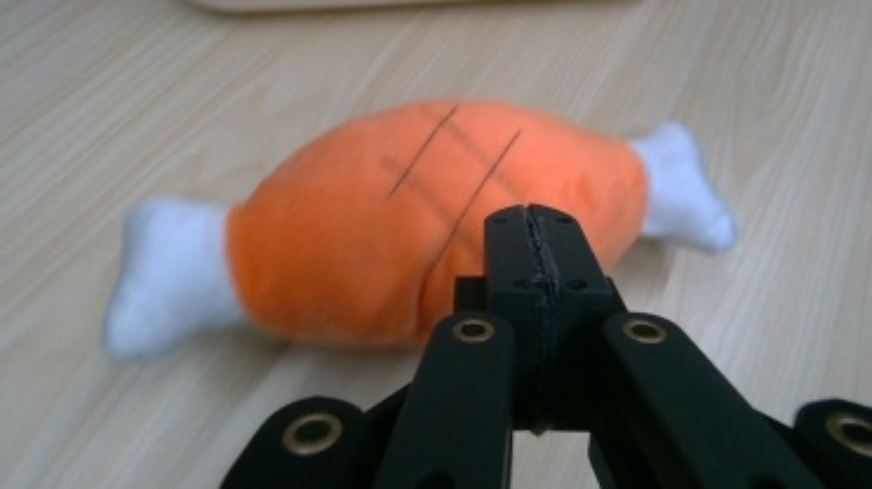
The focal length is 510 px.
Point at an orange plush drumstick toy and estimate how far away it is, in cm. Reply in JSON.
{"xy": [327, 262], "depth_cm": 13.2}
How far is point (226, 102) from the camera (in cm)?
20.4
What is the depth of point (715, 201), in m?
0.17
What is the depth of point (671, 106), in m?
0.23
